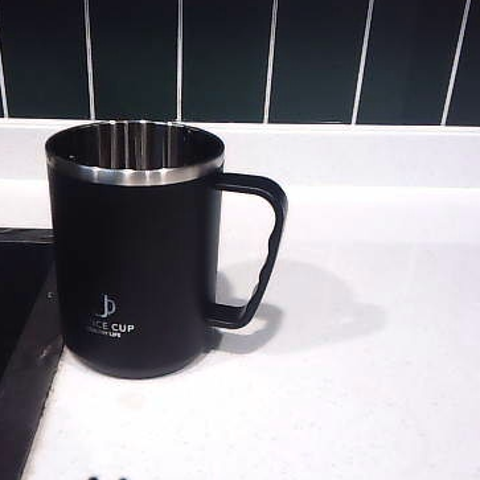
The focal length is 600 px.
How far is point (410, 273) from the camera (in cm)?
40.5
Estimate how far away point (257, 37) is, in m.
0.503
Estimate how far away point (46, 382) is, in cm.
29.3
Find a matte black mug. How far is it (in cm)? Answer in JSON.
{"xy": [134, 251], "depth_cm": 26.2}
